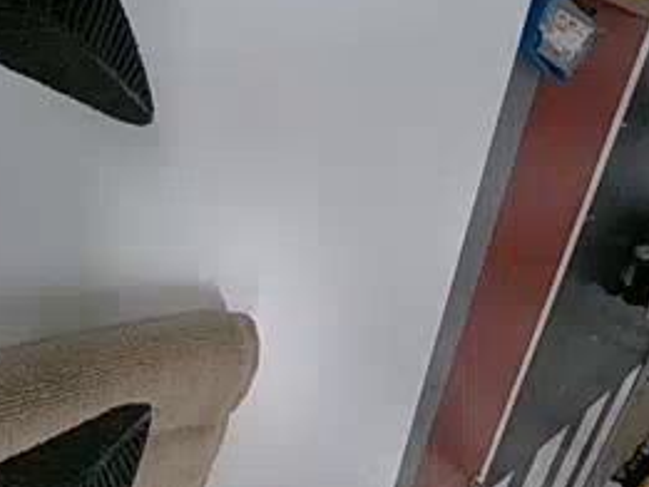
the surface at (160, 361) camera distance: 278mm.
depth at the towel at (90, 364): 260mm.
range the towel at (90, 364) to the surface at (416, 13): 261mm.
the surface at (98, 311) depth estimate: 266mm.
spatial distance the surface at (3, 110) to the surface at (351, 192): 194mm.
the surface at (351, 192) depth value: 347mm.
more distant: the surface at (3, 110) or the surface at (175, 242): The surface at (175, 242).
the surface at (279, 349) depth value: 364mm.
